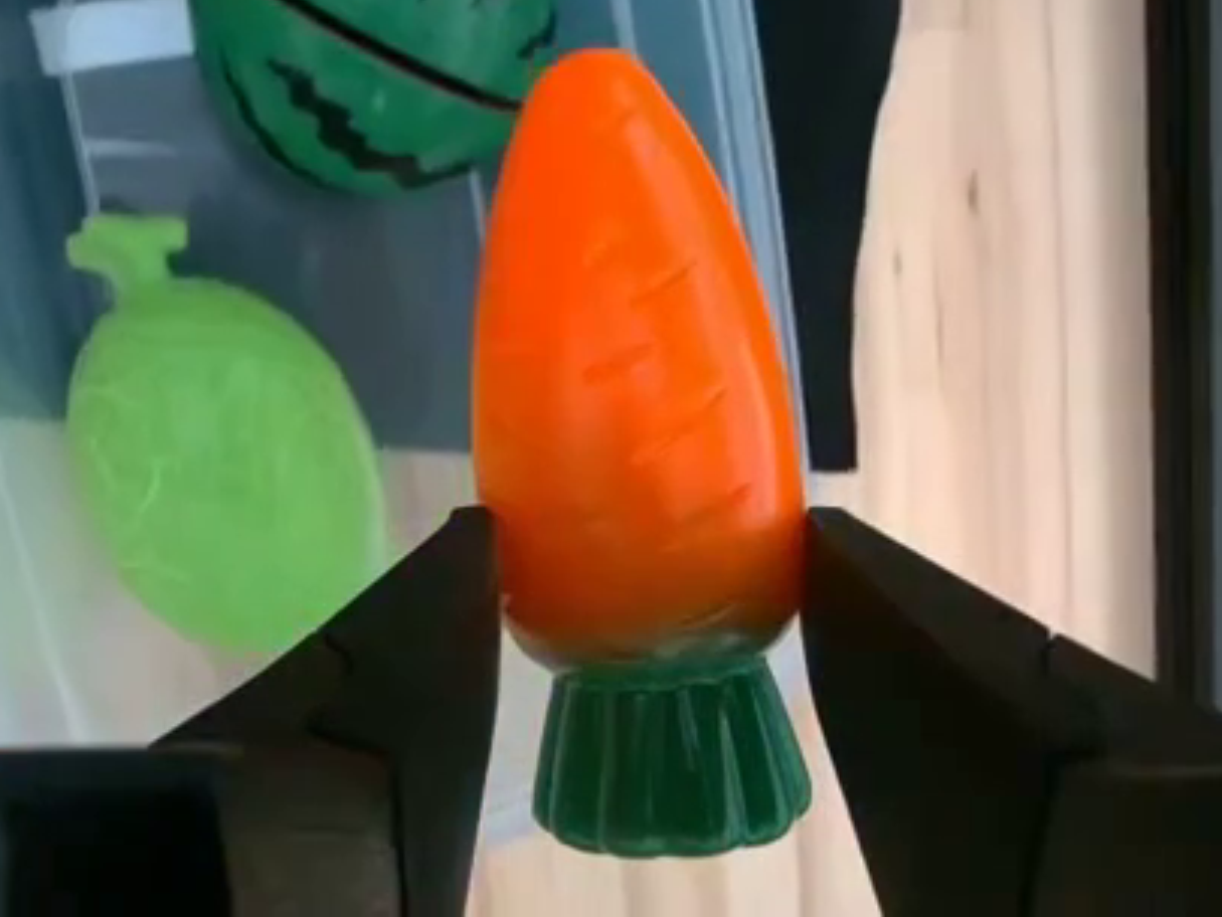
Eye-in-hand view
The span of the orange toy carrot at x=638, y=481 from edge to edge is 3.3 centimeters.
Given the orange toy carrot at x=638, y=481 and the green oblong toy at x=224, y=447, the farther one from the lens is the green oblong toy.
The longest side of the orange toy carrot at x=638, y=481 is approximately 8.4 centimeters.
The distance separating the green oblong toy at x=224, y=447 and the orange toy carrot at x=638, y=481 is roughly 9.2 centimeters.
